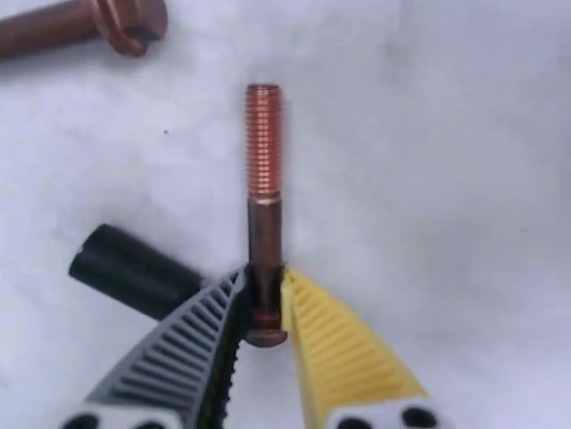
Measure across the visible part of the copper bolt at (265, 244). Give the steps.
Physical size: about 7.6 cm
Edges: (265, 84), (266, 346)
Size in pixels = sqrt((266 - 265)^2 + (346 - 84)^2) = 262 px
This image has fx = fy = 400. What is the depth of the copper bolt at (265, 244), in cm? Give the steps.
Distance = focal length * physical size / size in pixels = 400 * 7.6 / 262 = 11.6 cm
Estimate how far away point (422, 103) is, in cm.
10.6
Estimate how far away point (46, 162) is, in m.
0.12
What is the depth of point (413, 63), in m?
0.10
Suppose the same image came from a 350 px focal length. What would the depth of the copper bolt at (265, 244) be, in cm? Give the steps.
Distance = focal length * physical size / size in pixels = 350 * 7.6 / 262 = 10.2 cm
